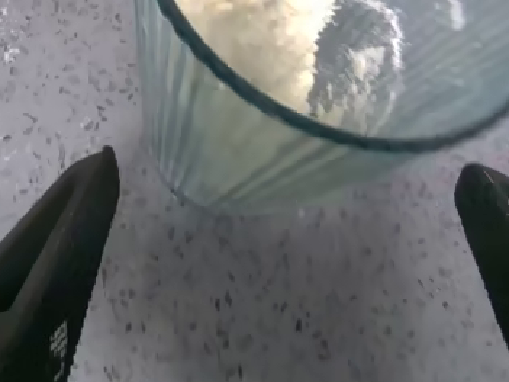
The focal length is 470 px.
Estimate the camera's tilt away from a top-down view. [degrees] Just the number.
20

